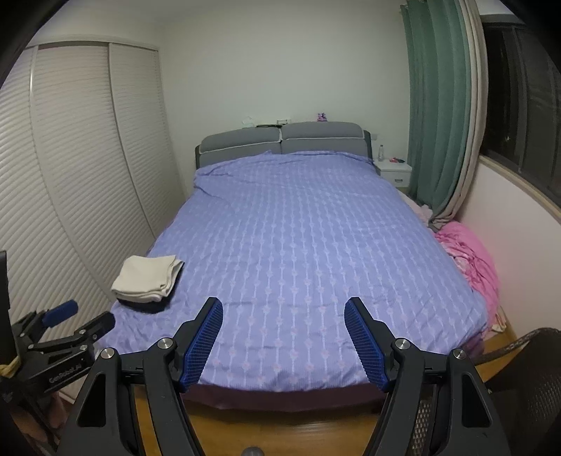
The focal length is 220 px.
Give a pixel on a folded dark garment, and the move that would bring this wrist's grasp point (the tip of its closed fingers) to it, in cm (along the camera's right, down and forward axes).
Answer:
(140, 304), offset (-62.7, 24.9, 64.6)

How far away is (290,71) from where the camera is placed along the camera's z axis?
5.890ft

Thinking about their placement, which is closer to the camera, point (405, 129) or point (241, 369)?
point (241, 369)

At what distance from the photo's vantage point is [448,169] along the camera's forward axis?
1.48 m

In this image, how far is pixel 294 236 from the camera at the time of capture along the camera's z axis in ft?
3.68

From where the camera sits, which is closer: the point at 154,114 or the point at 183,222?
the point at 183,222

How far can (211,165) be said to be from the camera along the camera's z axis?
189.1cm

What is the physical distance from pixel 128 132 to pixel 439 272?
8.636ft

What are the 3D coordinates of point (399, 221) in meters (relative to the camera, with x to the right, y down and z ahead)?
(0.693, -0.109, 1.166)

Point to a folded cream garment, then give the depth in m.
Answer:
(147,279), 0.845 m

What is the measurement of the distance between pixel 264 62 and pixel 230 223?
6.041 feet

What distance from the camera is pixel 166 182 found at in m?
2.32

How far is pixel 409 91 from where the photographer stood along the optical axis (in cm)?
176.0

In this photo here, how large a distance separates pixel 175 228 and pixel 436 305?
1.49 metres

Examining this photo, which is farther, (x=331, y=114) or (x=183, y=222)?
(x=331, y=114)

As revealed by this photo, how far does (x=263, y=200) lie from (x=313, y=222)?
0.42 m

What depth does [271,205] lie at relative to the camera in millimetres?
1404

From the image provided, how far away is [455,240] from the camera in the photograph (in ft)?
4.59

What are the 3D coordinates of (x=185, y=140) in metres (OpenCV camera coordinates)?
(-1.183, -1.200, 2.246)
